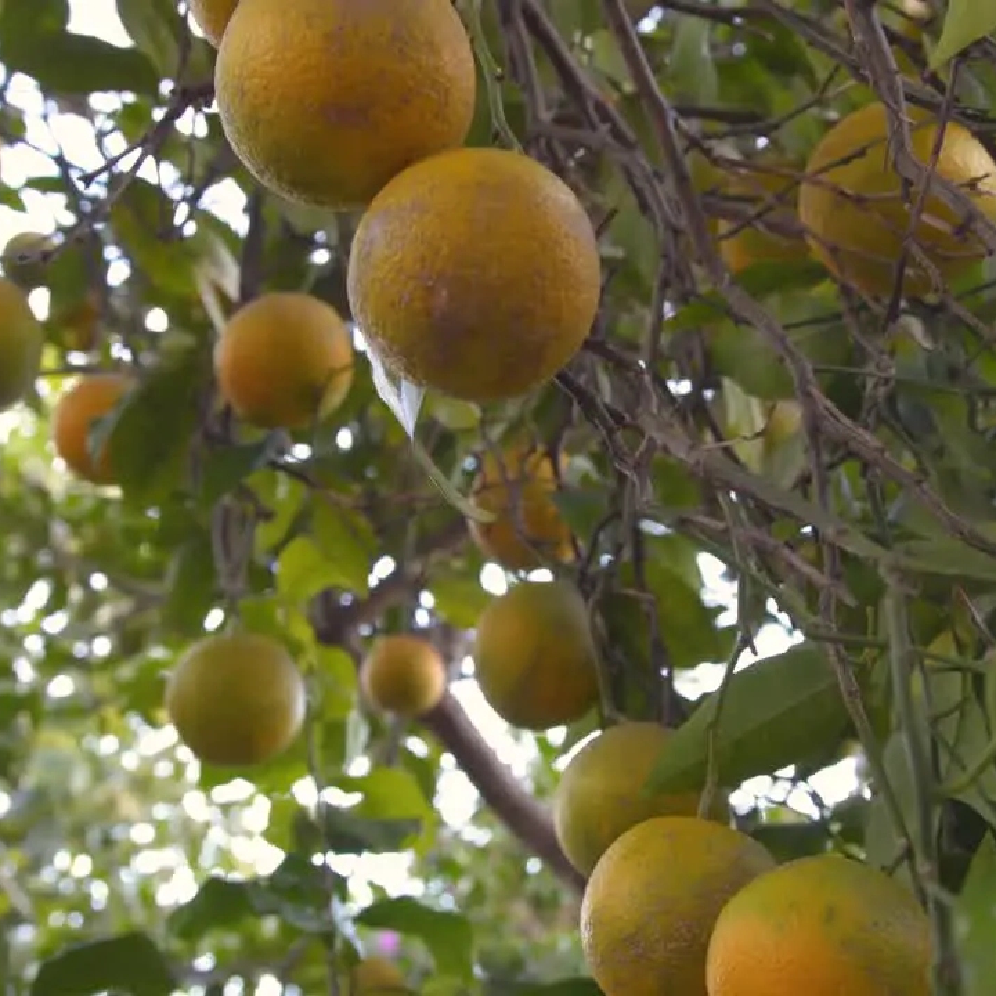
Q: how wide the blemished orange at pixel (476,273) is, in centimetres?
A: Width-wise, the blemished orange at pixel (476,273) comes in at 7.9 centimetres.
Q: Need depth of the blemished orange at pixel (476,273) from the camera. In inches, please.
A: The distance between the lens and the blemished orange at pixel (476,273) is 26.5 inches.
